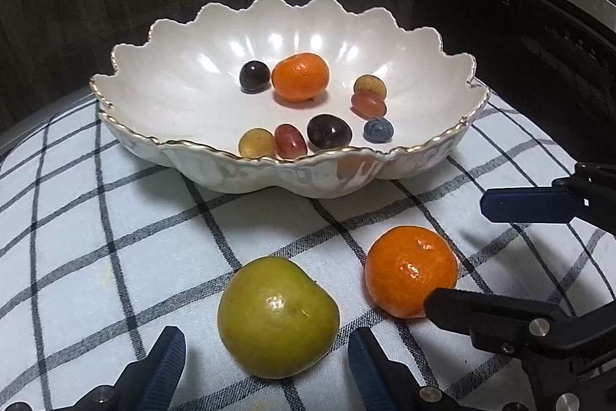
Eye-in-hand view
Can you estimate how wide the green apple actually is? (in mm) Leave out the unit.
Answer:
44
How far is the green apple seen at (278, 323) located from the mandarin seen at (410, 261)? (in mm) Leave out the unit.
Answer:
64
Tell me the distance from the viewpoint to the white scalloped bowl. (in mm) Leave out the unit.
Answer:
236
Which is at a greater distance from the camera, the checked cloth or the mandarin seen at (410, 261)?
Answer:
checked cloth
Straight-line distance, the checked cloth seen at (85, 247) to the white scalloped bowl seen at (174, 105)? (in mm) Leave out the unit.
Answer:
138
